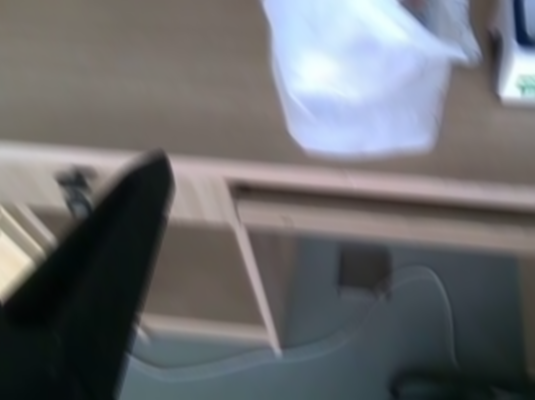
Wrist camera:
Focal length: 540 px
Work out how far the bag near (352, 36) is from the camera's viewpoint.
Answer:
about 37.1 centimeters
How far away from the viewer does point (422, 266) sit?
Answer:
about 117.0 centimeters
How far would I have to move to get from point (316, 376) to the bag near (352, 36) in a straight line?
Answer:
about 84.4 centimeters
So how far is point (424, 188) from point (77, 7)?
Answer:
about 43.7 centimeters
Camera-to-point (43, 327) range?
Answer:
about 8.8 centimeters
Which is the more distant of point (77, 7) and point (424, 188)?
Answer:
point (77, 7)
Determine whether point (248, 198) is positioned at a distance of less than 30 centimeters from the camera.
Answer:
nope
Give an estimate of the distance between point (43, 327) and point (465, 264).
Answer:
about 118.0 centimeters
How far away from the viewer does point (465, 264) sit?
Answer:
about 116.1 centimeters
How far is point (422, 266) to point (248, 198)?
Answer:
about 70.7 centimeters
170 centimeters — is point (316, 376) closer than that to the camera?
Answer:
yep
